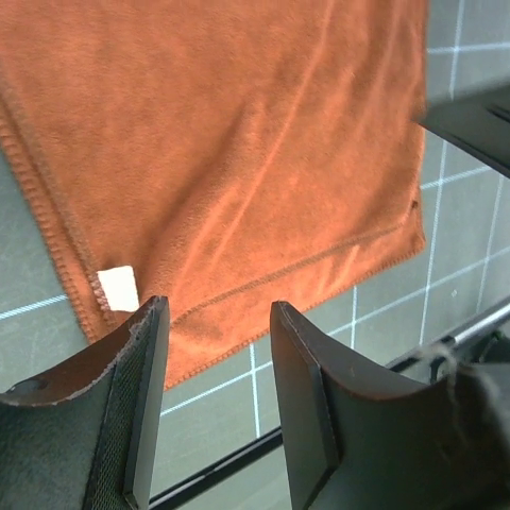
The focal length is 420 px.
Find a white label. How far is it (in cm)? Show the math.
Location: (117, 281)
Edge pixels: (114, 267), (124, 311)
Size in pixels = sqrt((124 - 114)^2 + (311 - 267)^2) = 45 px
Real size: about 2.5 cm
Depth = focal length * real size / size in pixels = 420 * 2.5 / 45 = 23.3 cm
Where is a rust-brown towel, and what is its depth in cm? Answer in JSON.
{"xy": [225, 148], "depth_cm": 24.8}
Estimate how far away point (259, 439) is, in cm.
35.6
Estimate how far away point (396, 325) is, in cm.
41.1
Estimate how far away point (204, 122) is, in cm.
24.2
